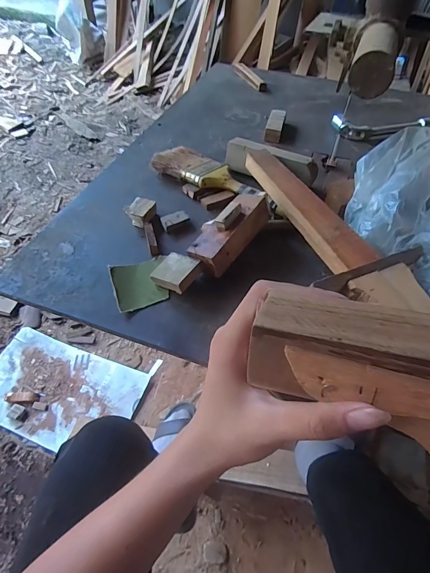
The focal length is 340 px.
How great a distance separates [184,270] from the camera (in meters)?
0.33

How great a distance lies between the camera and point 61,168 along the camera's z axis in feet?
7.41

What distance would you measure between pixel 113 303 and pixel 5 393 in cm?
113.6

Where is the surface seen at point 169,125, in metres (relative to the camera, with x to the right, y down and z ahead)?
(-0.079, -0.278, 0.589)

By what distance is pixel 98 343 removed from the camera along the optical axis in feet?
4.35

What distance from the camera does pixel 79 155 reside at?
2.42 metres

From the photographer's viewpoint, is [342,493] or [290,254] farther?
[342,493]

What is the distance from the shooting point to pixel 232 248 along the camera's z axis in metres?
0.35

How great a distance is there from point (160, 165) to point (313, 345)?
0.38m

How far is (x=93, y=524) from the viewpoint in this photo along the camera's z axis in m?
0.27

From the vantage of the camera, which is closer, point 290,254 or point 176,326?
point 176,326

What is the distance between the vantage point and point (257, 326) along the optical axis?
0.18m

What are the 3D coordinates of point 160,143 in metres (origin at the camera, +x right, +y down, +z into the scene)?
(-0.086, -0.225, 0.538)

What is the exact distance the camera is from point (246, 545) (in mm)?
900

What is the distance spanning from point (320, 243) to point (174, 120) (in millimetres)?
393

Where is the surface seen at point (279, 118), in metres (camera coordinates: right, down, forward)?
(0.109, -0.283, 0.573)

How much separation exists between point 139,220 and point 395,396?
1.068 feet

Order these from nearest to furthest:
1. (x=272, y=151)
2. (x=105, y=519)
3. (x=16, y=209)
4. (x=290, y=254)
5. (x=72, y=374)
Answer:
1. (x=105, y=519)
2. (x=290, y=254)
3. (x=272, y=151)
4. (x=72, y=374)
5. (x=16, y=209)

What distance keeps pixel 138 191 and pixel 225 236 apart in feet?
0.59

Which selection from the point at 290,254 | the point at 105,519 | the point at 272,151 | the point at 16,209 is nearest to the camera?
the point at 105,519

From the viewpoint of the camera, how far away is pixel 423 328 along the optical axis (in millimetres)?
173

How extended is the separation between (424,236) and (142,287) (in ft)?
0.94

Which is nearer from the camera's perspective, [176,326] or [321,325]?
[321,325]
